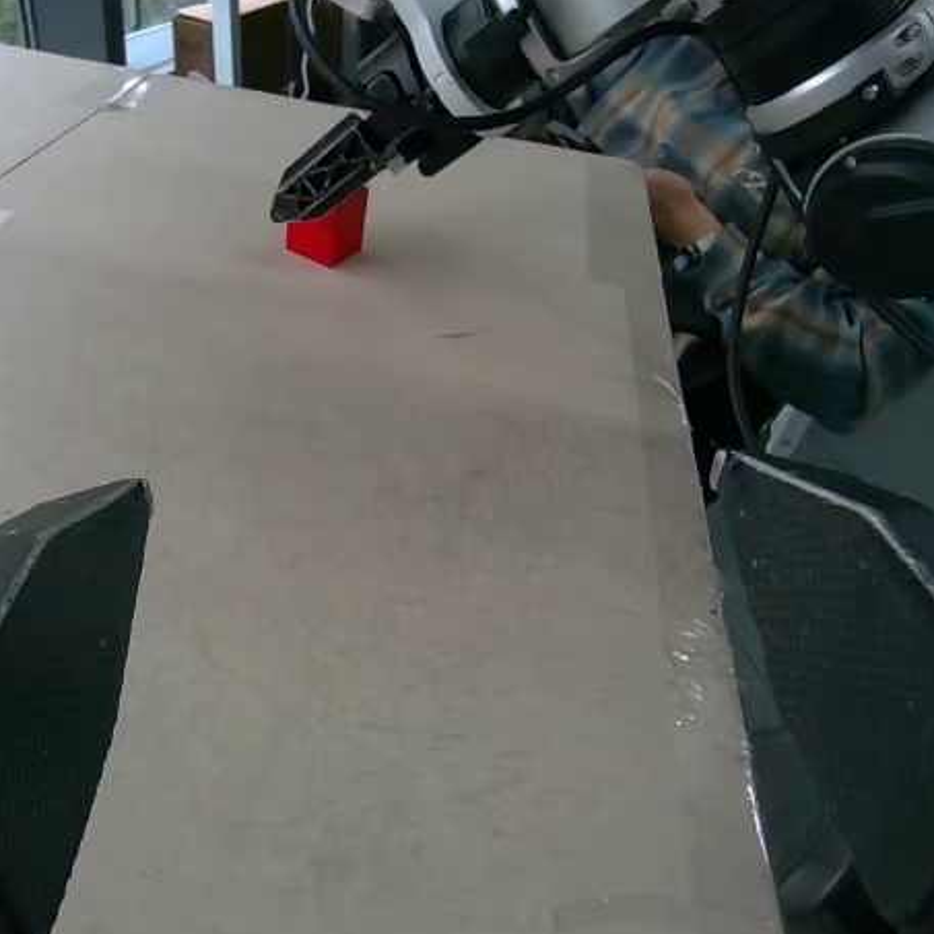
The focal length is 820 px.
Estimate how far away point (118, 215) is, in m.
0.444
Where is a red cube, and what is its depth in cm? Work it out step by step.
Position in the image: (330, 238)
Endpoints: (294, 253), (366, 218)
Apparent size = √((366 - 294)² + (253 - 218)²) = 80 px
Physical size ≈ 4.3 cm
Depth = focal length · physical size / apparent size = 820 · 4.3 / 80 = 44.1 cm
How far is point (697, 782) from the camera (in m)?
0.219
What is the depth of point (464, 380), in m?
0.356
